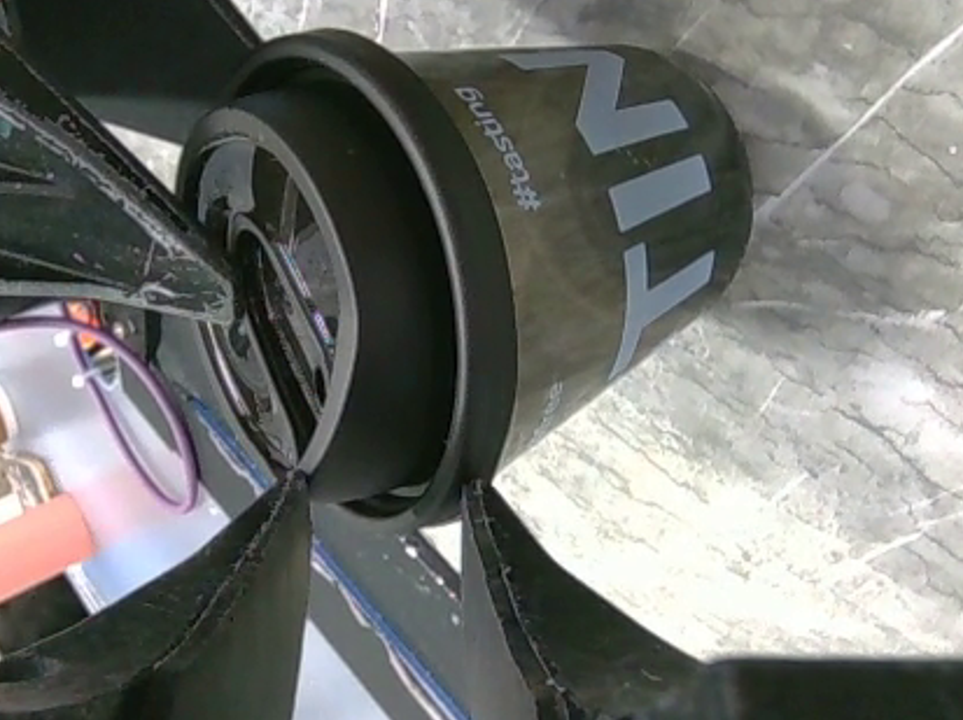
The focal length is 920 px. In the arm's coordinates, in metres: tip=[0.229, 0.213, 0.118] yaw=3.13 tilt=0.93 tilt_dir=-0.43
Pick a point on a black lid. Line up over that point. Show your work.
Black lid: pixel (402, 229)
Spot straight below the gripper: (418, 485)
Gap right in the image ≈ -0.005 m
Gap up in the image ≈ 0.043 m
Image right, in the arm's axes = (cos(yaw), sin(yaw)) = (cos(3.13), sin(3.13)) = (-1.000, 0.012)
Image up, in the arm's axes = (-sin(yaw), cos(yaw)) = (-0.012, -1.000)
Move = gap right × image right + gap up × image up = -0.005 × (-1.000, 0.012) + 0.043 × (-0.012, -1.000) = (0.004, -0.043) m
Target = tip + move = (0.229, 0.213) + (0.004, -0.043) = (0.233, 0.170) m
Length of the move = √(0.004² + (-0.043)²) = 0.043 m
Lined up to begin with (within 0.02 m)? 0.043 ≥ 0.02, so no
